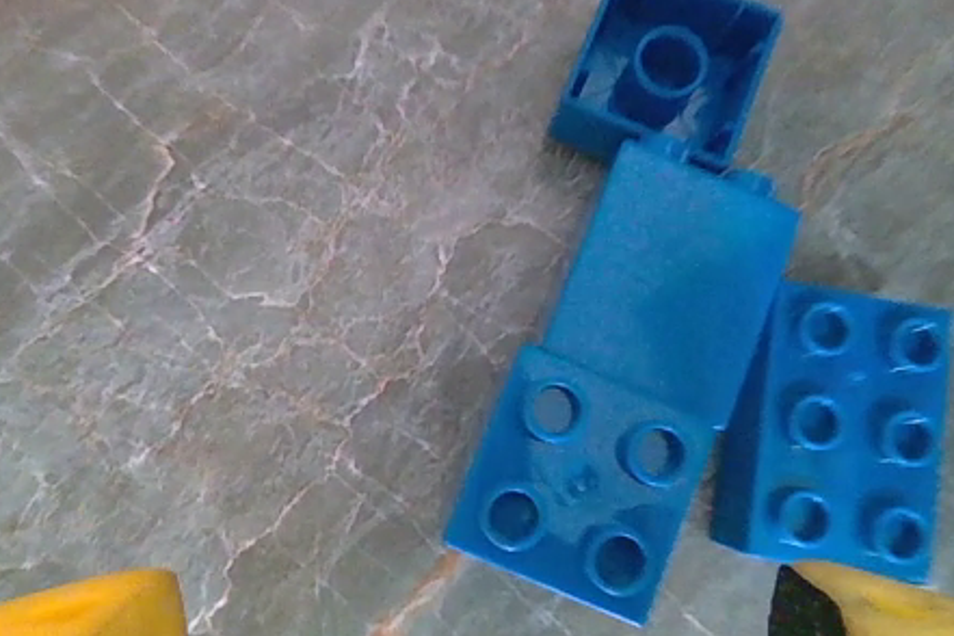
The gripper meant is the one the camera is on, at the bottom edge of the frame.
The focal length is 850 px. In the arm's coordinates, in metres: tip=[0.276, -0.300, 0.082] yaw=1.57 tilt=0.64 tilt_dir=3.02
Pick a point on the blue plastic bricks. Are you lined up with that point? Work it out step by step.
Blue plastic bricks: at (585, 477)
Going straight down, the gripper lands at: (438, 548)
Offset right in the picture ≈ 0.019 m
Offset up in the picture ≈ 0.014 m
Picture right, in the arm's axes = (cos(yaw), sin(yaw)) = (cos(1.57), sin(1.57)) = (0.001, 1.000)
Picture up, in the arm's axes = (-sin(yaw), cos(yaw)) = (-1.000, 0.001)
Move = offset right · picture right + offset up · picture up = 0.019 · (0.001, 1.000) + 0.014 · (-1.000, 0.001) = (-0.014, 0.019) m
New position = tip + move = (0.276, -0.300) + (-0.014, 0.019) = (0.262, -0.281) m
Distance to move = √((-0.014)² + 0.019²) = 0.024 m
Lined up (within 0.02 m)? 0.024 ≥ 0.02, so no
